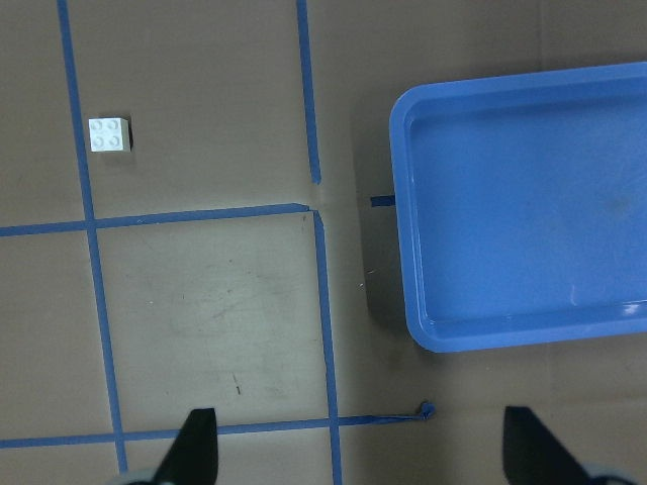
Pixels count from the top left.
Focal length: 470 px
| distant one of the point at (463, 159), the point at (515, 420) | point at (463, 159) |
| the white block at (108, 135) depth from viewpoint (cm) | 47.6 |
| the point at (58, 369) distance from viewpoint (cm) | 52.2 |
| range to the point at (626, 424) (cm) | 52.2 |
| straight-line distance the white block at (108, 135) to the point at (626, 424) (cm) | 64.0 |
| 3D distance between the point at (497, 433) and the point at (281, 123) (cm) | 41.6 |
